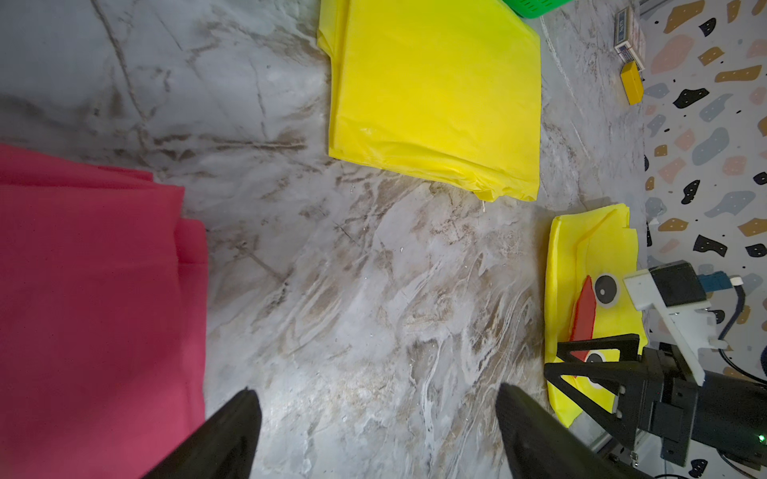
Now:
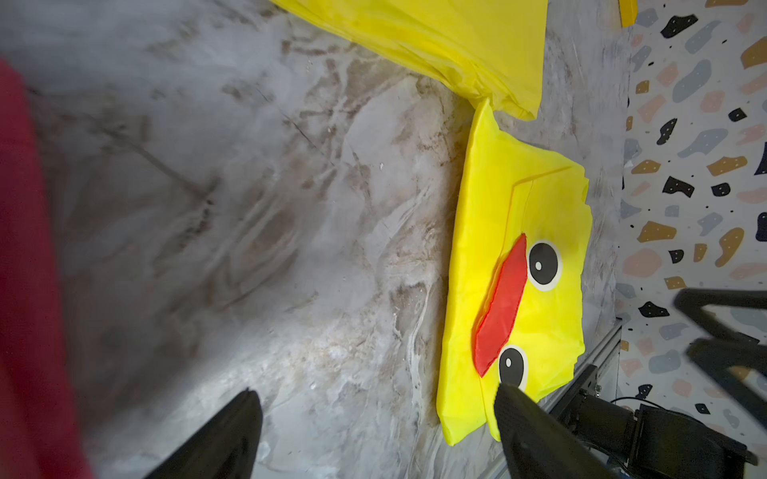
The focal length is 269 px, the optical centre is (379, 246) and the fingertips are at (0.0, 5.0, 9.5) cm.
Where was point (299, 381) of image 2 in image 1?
[335, 414]
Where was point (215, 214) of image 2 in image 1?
[289, 291]
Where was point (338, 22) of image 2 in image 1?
[373, 161]
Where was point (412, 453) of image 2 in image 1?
out of view
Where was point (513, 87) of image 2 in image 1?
[510, 180]
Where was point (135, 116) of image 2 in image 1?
[252, 236]
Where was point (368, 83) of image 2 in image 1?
[393, 193]
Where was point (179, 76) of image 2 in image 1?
[276, 210]
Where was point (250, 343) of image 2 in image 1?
[303, 381]
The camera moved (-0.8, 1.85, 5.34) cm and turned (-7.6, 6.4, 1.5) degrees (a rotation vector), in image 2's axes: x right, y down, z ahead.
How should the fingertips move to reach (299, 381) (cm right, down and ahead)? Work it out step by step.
Same point in image 1: (335, 414)
Lens distortion: small, but non-square pixels can throw off triangulation
Depth ≈ 13.6 cm
Right of the camera ≈ -4.0 cm
Down from the camera ≈ 6.4 cm
Offset = (right, down, depth) - fingertips = (-4.0, 6.4, 13.6) - (0.0, 5.0, 9.5) = (-4.0, 1.4, 4.1) cm
Would closing now pinch that exact spot? no
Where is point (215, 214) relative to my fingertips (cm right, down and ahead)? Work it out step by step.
Same point in image 1: (289, 291)
Lens distortion: small, but non-square pixels can throw off triangulation
Depth ≈ 10.8 cm
Right of the camera = (x - centre x) × depth / focal length = (215 - 379) × 10.8 / 269 = -6.6 cm
Down from the camera = (y - centre y) × depth / focal length = (214 - 246) × 10.8 / 269 = -1.3 cm
Offset = (right, down, depth) - fingertips = (-6.6, -1.3, 10.8) - (0.0, 5.0, 9.5) = (-6.6, -6.3, 1.3) cm
Would closing now pinch that exact spot? no
